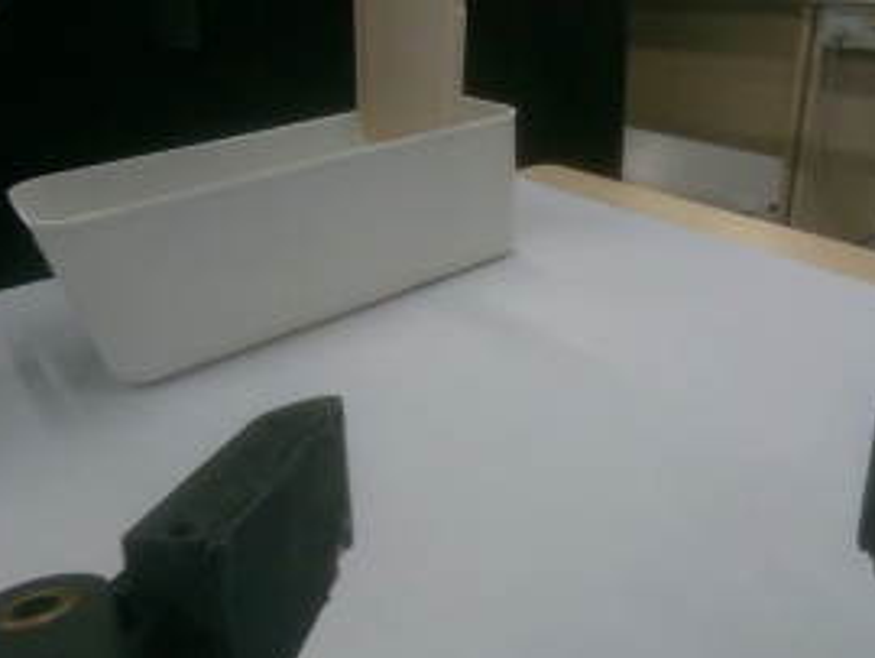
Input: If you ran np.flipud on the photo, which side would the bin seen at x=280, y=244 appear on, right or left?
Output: Left
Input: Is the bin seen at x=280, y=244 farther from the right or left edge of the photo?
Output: Right
